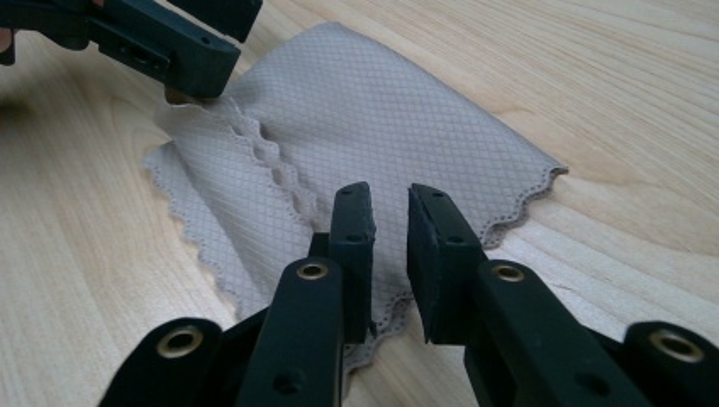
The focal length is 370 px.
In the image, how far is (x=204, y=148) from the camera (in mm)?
142

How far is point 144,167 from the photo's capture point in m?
0.162

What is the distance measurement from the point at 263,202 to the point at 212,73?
5.1 centimetres

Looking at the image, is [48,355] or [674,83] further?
[674,83]

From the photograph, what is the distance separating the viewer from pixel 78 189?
0.525ft

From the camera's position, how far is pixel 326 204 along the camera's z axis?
131 mm

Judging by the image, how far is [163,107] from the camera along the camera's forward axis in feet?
0.481

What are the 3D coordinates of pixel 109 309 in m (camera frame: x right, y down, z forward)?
(-0.089, 0.038, 0.130)

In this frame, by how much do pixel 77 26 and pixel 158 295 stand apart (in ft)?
0.294

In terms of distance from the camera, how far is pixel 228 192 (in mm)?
124

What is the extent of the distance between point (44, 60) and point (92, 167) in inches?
3.97

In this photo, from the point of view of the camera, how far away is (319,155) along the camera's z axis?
0.154m

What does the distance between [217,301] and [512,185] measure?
110 mm

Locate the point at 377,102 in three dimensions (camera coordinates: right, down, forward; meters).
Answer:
(0.008, -0.042, 0.155)

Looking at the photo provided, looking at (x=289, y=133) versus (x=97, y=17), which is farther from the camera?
(x=289, y=133)

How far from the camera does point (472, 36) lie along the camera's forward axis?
0.599 feet

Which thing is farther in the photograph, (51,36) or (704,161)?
(704,161)
